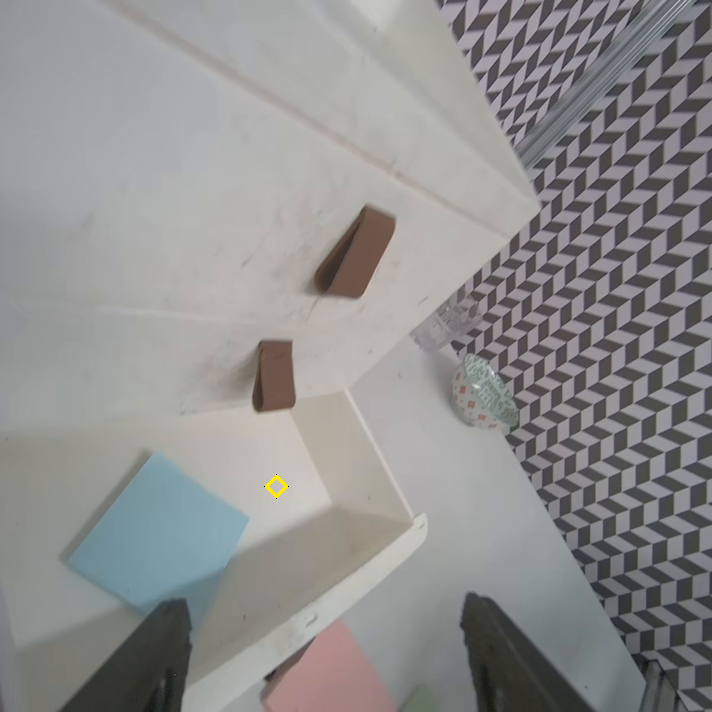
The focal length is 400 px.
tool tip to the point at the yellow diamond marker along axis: 19.3 centimetres
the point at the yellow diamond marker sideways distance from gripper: 2.7 centimetres to the left
